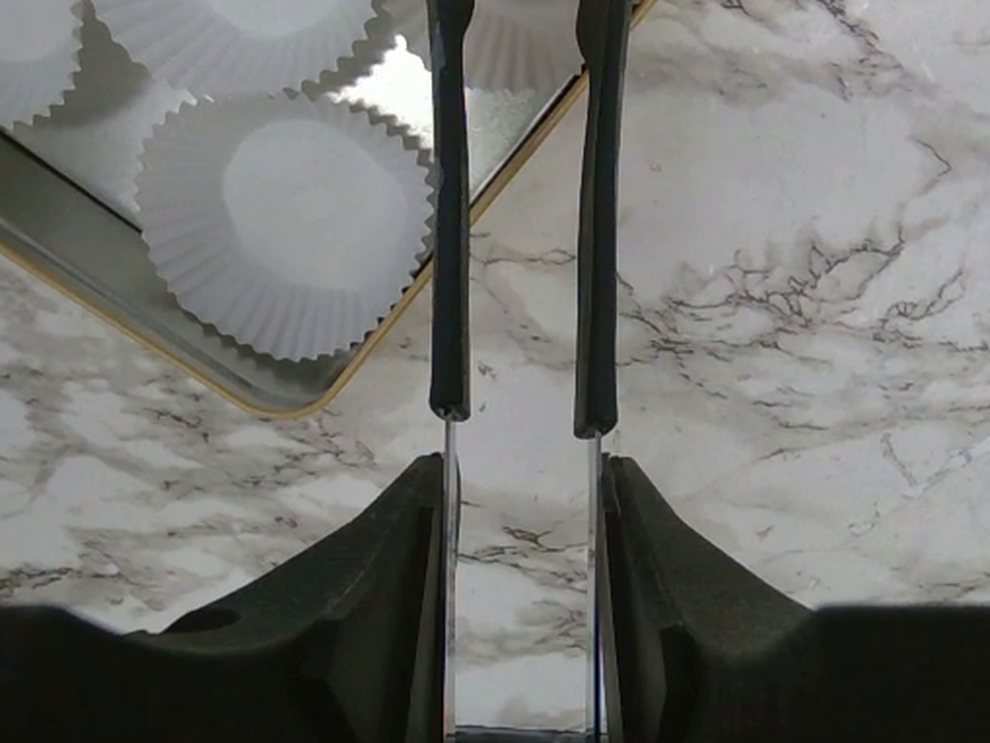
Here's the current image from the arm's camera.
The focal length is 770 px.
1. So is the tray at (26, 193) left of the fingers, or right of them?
left
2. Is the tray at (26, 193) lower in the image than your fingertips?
no
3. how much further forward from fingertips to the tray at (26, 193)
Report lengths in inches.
3.7
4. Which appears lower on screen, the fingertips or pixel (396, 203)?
the fingertips
